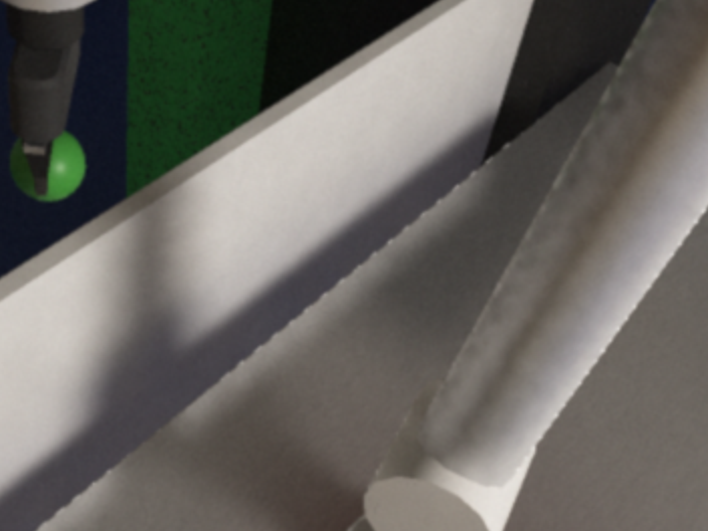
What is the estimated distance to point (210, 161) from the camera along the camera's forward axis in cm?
105.7

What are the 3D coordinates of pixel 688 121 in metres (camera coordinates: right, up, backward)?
(0.165, 0.071, -0.568)

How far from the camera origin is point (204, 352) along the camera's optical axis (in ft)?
4.143

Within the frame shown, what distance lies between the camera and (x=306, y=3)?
5.818ft

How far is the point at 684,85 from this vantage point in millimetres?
557

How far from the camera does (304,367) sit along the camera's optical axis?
115.9 centimetres

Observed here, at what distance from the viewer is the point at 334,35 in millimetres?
1771

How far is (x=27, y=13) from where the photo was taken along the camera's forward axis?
0.716m

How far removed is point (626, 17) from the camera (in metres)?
1.724

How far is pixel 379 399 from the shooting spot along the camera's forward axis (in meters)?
1.144
